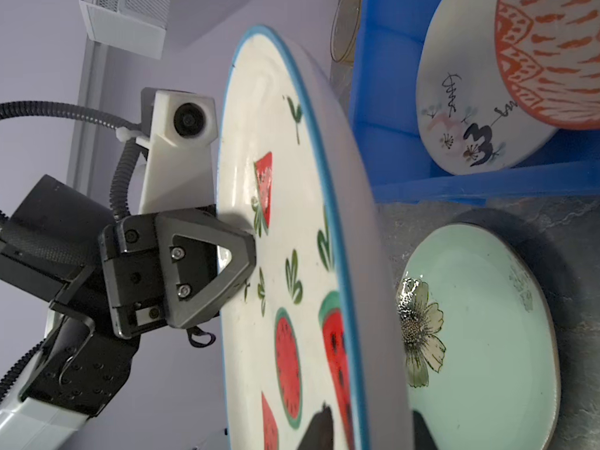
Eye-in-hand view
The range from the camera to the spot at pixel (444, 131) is 353 millimeters.
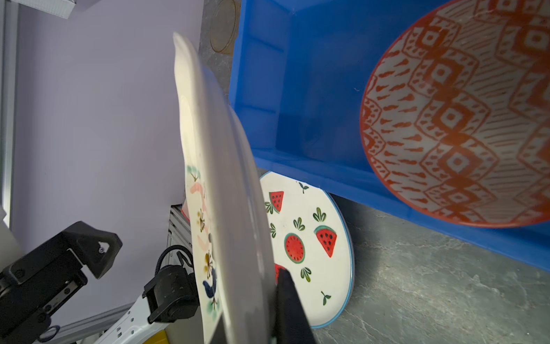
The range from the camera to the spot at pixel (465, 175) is 166 millimeters.
